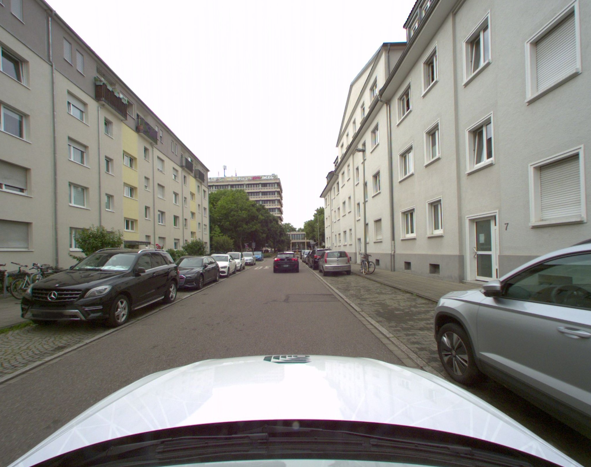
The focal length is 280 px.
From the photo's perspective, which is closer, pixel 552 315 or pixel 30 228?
pixel 552 315

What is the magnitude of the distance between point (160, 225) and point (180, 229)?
17.5 ft

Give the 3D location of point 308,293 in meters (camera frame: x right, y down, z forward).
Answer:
(0.43, 2.12, 9.97)

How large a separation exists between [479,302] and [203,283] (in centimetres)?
1166

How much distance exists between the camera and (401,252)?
15752 millimetres

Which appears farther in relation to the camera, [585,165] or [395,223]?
[395,223]

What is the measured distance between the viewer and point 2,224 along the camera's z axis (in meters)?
12.6

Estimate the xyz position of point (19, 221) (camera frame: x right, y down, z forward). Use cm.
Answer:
(-1352, -56, 1325)

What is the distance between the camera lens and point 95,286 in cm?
576

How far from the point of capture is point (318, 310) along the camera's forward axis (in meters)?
7.02

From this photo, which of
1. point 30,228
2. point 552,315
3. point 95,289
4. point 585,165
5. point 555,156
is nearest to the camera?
point 552,315

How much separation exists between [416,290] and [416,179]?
6.39m

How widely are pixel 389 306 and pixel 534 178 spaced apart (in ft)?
15.9

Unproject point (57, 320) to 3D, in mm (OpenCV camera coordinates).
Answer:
(-5167, 1864, 5783)

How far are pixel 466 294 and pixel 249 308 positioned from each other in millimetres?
5527

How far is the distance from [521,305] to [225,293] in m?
9.46

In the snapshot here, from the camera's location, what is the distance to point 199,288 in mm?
12083

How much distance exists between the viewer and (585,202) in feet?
20.3

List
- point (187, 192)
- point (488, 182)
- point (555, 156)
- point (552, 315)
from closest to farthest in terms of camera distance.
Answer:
point (552, 315) < point (555, 156) < point (488, 182) < point (187, 192)

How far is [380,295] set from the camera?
361 inches

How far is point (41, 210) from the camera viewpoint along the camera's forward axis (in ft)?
47.7

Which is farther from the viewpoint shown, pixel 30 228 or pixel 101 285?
pixel 30 228

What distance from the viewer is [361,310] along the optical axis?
697 centimetres
